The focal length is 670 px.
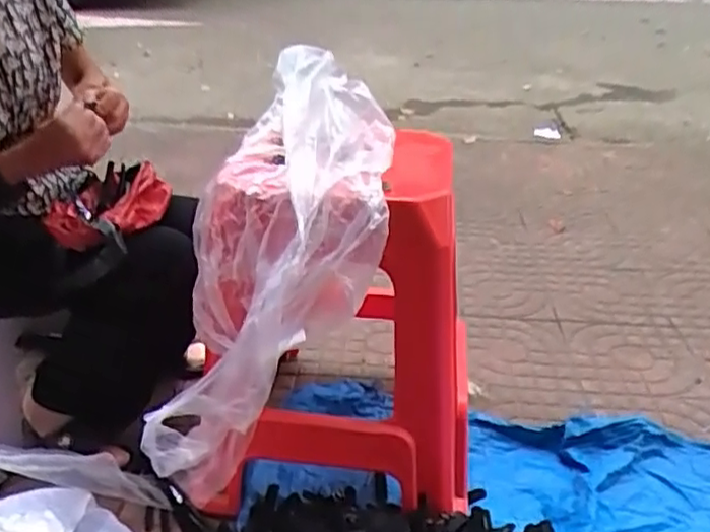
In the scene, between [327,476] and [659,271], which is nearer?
[327,476]

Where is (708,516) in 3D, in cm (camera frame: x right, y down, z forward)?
(54.4, 38.5, 103.7)

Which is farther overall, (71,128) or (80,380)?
(80,380)

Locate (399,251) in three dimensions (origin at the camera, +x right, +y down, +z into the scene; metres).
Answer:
(0.059, -0.020, 0.894)

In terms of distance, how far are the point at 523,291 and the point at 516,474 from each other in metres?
0.634

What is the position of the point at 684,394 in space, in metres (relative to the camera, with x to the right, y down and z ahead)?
(0.649, 0.253, 1.329)

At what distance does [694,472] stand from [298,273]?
2.522ft

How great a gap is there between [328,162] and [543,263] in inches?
44.35

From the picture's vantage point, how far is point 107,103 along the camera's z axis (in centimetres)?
90.5

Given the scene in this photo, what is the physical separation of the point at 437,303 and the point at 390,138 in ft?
0.770

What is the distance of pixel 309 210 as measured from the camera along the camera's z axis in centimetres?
76.2

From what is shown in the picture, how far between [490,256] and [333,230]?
1029 millimetres

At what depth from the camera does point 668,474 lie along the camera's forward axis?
1.078 m

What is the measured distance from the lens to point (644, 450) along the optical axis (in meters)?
1.094

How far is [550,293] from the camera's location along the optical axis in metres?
1.690

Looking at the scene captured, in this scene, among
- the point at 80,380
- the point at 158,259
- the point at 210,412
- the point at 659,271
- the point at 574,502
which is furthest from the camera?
the point at 659,271

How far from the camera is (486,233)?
1872 millimetres

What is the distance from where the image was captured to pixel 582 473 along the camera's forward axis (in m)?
1.078

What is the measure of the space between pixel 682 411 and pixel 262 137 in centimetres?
93.8

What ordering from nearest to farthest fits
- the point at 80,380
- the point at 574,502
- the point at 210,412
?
the point at 210,412, the point at 574,502, the point at 80,380

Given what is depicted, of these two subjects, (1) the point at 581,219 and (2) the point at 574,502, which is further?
(1) the point at 581,219

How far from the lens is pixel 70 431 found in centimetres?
105.7

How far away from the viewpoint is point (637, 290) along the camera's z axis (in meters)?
1.659
